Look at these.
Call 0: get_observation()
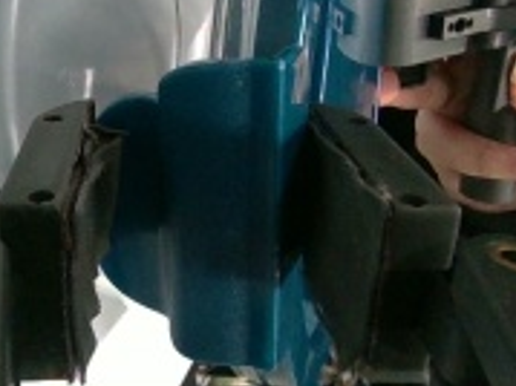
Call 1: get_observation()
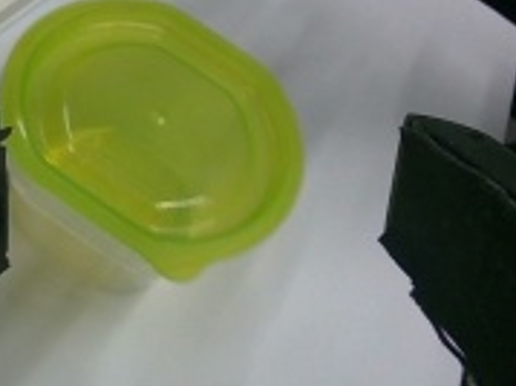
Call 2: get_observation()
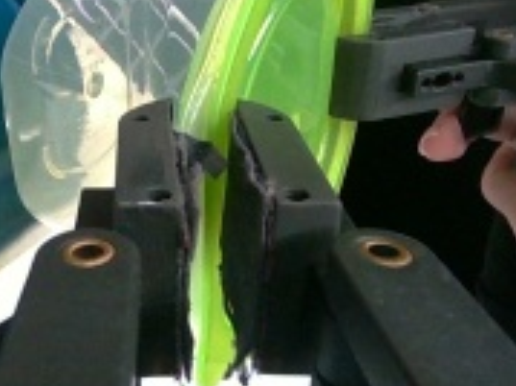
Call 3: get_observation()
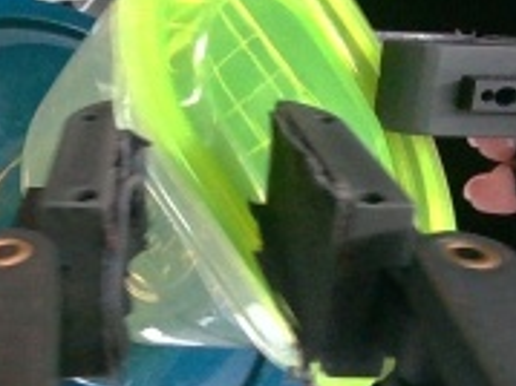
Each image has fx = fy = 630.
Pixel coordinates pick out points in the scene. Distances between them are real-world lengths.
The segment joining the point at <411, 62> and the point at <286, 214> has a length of 0.088 m.
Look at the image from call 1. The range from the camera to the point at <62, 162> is 0.177 m.
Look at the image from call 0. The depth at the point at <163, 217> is 0.103 m.
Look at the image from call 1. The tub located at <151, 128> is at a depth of 0.206 m.
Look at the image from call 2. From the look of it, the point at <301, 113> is 0.184 m from the camera.
